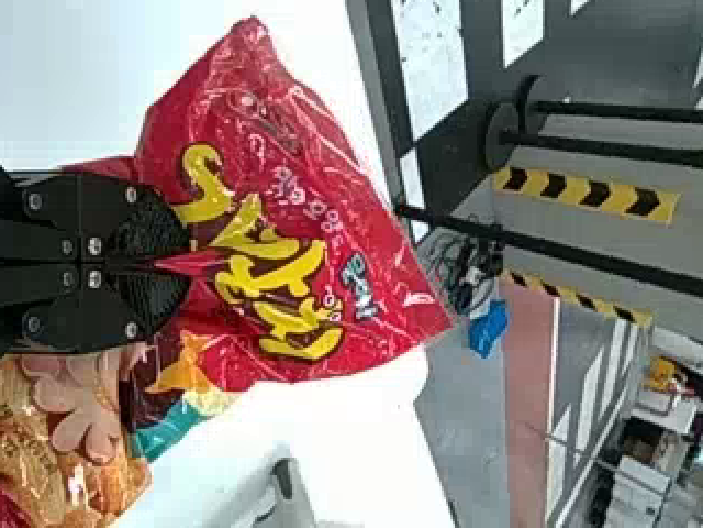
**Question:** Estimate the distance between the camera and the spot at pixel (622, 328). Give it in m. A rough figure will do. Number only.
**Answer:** 6.5

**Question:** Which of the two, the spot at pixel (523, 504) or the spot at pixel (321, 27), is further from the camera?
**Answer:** spot at pixel (523, 504)

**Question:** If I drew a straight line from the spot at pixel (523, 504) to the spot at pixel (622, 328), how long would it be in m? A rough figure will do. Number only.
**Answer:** 2.8

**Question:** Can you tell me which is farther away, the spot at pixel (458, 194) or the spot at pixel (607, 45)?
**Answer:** spot at pixel (607, 45)

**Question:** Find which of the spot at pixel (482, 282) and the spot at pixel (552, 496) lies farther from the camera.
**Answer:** spot at pixel (552, 496)

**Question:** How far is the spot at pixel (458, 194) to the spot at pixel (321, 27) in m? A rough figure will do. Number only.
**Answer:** 1.9

